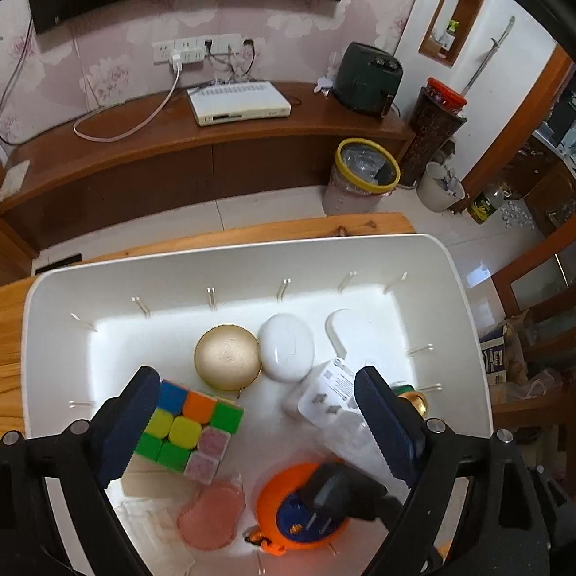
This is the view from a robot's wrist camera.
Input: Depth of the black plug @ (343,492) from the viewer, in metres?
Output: 0.133 metres
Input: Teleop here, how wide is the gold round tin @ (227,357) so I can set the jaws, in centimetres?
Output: 5.3 centimetres
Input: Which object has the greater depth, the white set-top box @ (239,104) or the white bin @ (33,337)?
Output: the white set-top box
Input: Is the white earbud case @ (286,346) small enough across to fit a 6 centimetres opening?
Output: yes
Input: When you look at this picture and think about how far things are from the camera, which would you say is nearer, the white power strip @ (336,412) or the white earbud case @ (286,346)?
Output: the white power strip
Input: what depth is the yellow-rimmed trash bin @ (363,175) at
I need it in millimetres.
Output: 872 millimetres
